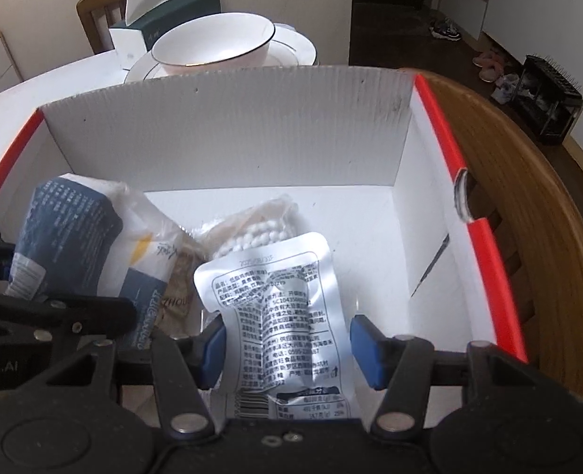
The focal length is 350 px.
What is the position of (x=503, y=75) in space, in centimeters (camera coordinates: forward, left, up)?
(168.1, -128.4, 98.7)

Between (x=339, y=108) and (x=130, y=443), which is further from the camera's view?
(x=339, y=108)

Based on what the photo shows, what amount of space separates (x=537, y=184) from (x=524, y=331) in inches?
5.55

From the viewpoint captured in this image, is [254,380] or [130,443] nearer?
[130,443]

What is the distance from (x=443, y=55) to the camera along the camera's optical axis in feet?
6.245

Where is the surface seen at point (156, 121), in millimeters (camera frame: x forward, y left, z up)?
(228, 96, 82)

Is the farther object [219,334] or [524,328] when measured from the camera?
[524,328]

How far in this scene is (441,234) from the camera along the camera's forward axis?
170mm

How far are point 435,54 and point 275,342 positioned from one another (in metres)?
2.343

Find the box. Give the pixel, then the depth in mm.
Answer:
(227, 126), 234 mm

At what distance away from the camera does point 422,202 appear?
0.669 ft

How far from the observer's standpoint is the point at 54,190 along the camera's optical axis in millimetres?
138

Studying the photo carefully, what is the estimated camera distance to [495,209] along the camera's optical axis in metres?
0.322

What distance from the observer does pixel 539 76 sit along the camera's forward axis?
4.312 feet

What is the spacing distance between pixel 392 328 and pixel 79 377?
188 millimetres

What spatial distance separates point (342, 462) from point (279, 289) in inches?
4.16

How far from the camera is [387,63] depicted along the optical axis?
5.951 feet

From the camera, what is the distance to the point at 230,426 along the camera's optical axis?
5.4cm
